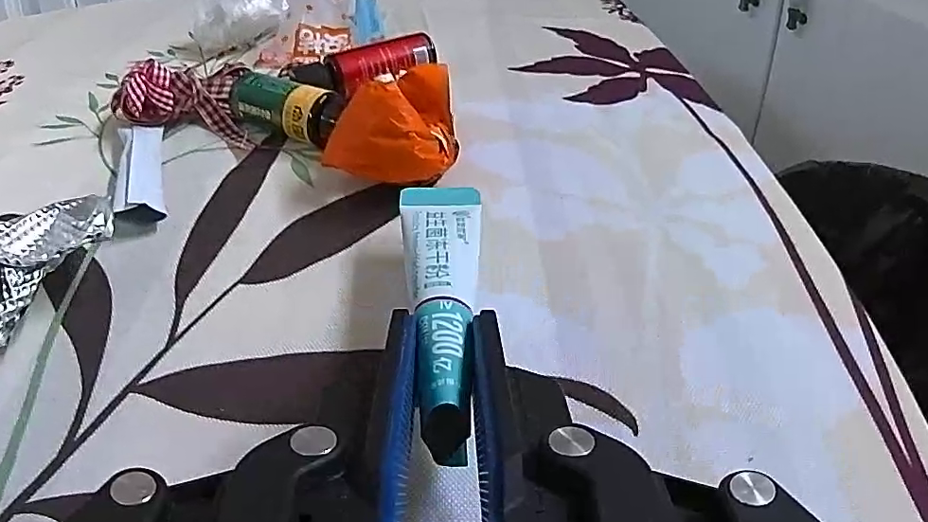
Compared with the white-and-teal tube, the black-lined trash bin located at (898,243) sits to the right in the photo.
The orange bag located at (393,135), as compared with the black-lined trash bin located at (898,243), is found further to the left in the image.
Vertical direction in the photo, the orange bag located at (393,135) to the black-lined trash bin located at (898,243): down.
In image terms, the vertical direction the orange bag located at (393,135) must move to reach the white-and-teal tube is down.
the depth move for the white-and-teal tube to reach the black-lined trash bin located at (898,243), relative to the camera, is farther
